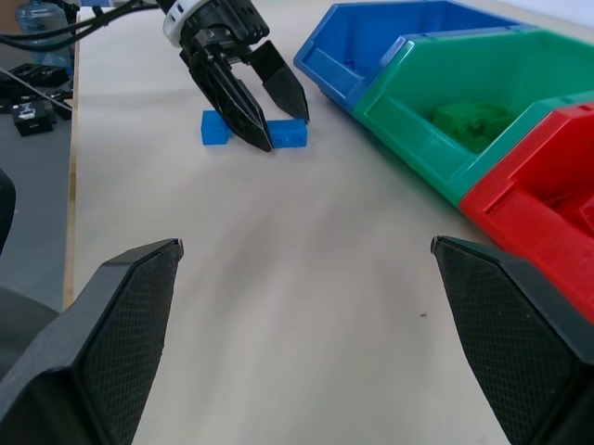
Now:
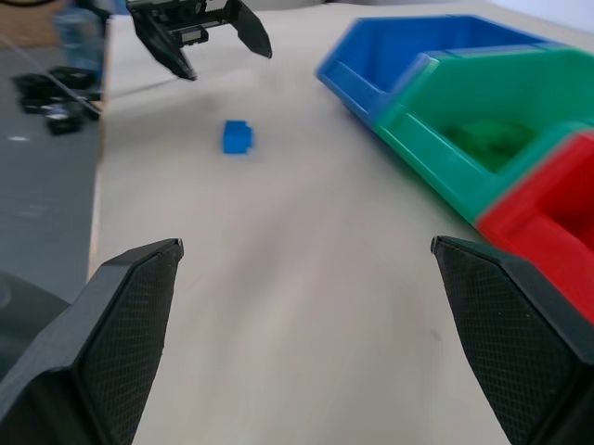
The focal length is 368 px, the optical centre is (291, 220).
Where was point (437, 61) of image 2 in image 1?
[413, 44]
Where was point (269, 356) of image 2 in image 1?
[261, 348]
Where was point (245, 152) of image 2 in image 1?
[225, 143]
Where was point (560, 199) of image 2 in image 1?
[540, 177]
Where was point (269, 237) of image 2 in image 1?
[254, 229]
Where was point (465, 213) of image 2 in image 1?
[449, 195]
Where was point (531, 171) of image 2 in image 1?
[511, 150]
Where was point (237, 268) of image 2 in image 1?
[223, 261]
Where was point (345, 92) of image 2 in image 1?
[324, 79]
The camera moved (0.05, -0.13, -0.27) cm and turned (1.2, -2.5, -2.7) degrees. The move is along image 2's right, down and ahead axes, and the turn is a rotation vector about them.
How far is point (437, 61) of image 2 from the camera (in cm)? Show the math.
Match in image 1: (413, 44)
Lens distortion: small
Without the rotation = (413, 44) rotated by (-1.2, 2.5, 2.7) degrees = (438, 57)
Shift in y = 57 − 61 = -4 px, too small to triangulate
Estimated depth ≈ 26.0 cm
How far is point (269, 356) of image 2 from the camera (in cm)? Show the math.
Match in image 1: (261, 348)
Lens distortion: small
Without the rotation = (261, 348) rotated by (-1.2, 2.5, 2.7) degrees = (271, 355)
Shift in x = 271 − 269 = 2 px, too small to triangulate
Estimated depth ≈ 16.9 cm
